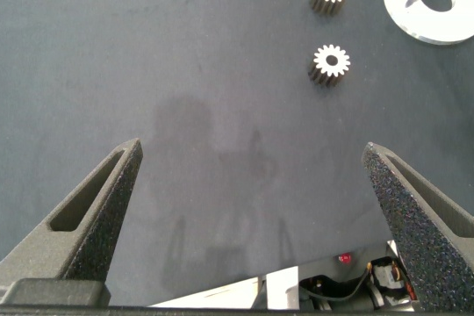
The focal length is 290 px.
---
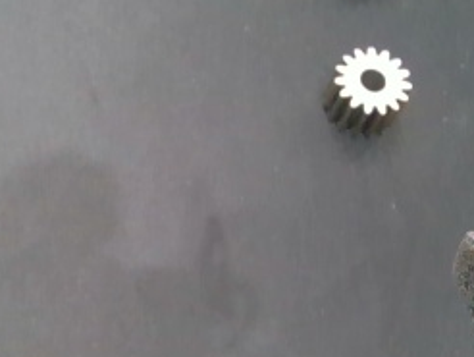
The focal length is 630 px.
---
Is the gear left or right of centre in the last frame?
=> right
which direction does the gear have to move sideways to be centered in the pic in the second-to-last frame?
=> left
